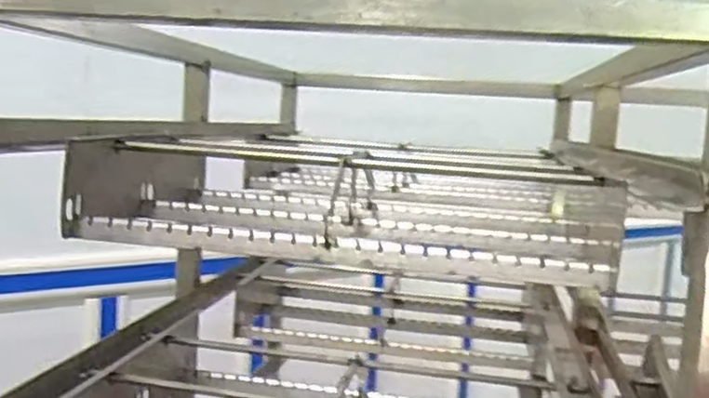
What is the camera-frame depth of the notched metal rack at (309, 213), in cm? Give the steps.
Opposite edges: (63, 178), (622, 228)
Real size parallel to the image plane ≈ 37.4 cm
Size in pixels = √((622 - 63)² + (228 - 178)²) = 561 px
Focal length ≈ 710 px
Depth = focal length × real size / size in pixels = 710 × 37.4 / 561 = 47.3 cm
